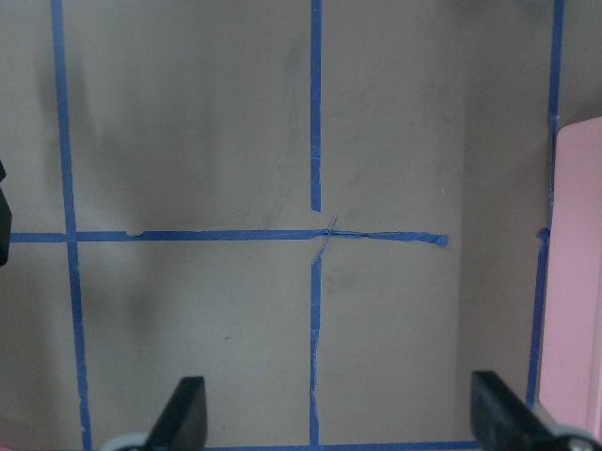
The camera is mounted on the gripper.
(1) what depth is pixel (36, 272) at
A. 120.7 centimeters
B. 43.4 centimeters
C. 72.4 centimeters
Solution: B. 43.4 centimeters
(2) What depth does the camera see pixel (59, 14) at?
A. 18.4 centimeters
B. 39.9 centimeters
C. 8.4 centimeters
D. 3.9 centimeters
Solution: B. 39.9 centimeters
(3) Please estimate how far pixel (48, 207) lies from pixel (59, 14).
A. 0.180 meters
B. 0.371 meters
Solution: A. 0.180 meters
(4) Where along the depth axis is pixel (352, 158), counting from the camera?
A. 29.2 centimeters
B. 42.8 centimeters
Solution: B. 42.8 centimeters
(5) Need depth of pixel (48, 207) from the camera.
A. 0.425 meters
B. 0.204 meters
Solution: A. 0.425 meters
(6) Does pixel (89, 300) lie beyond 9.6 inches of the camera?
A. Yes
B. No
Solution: A. Yes
